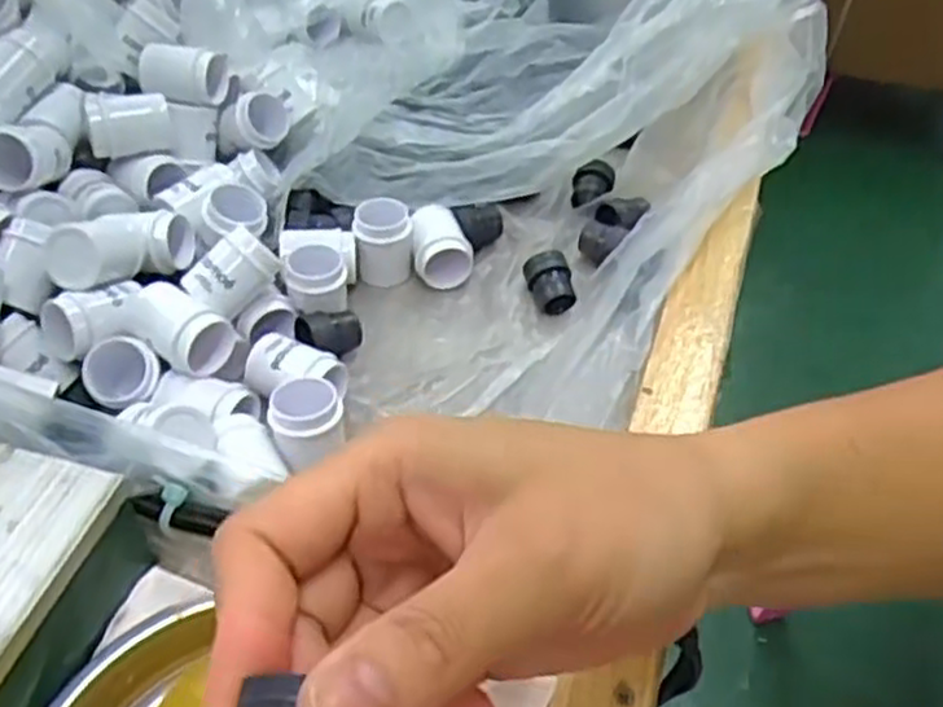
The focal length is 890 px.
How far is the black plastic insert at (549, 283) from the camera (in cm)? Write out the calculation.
Edge pixels: (537, 253), (562, 313)
Physical size ≈ 3.0 cm
Size in the image = √((562 − 537)² + (313 − 253)²) = 65 px
Depth = focal length × physical size / size in the image = 890 × 3.0 / 65 = 41.1 cm
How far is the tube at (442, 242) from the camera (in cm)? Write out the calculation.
Edge pixels: (441, 205), (441, 290)
Physical size ≈ 4.0 cm
Size in the image = 290 − 205 = 85 px
Depth = focal length × physical size / size in the image = 890 × 4.0 / 85 = 41.9 cm
